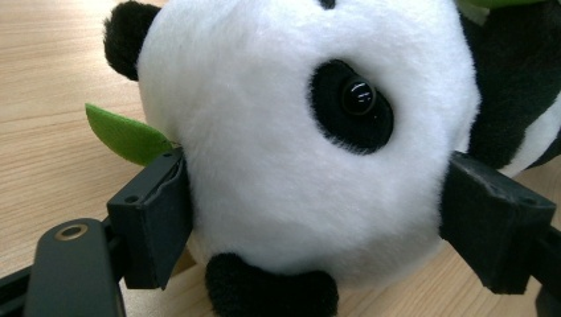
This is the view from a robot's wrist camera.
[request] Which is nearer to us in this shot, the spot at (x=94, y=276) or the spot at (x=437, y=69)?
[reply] When the spot at (x=94, y=276) and the spot at (x=437, y=69) are compared by distance to the camera, the closer is the spot at (x=94, y=276).
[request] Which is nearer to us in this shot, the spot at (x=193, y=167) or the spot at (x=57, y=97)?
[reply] When the spot at (x=193, y=167) and the spot at (x=57, y=97) are compared by distance to the camera, the closer is the spot at (x=193, y=167).
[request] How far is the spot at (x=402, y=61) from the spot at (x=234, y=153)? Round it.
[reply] As the crow flies, the spot at (x=402, y=61) to the spot at (x=234, y=153) is 2 inches.
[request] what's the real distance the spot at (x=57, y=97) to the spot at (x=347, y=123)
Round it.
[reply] Between the spot at (x=57, y=97) and the spot at (x=347, y=123), the distance is 6 inches.
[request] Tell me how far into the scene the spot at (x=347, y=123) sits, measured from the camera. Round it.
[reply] Looking through the camera, the spot at (x=347, y=123) is about 3 inches away.
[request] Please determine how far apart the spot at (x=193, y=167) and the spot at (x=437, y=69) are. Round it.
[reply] The spot at (x=437, y=69) lies at a distance from the spot at (x=193, y=167) of about 3 inches.
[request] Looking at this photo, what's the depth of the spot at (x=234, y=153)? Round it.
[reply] From the lens, the spot at (x=234, y=153) is about 3 inches away.
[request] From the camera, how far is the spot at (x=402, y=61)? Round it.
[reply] From the lens, the spot at (x=402, y=61) is about 3 inches away.
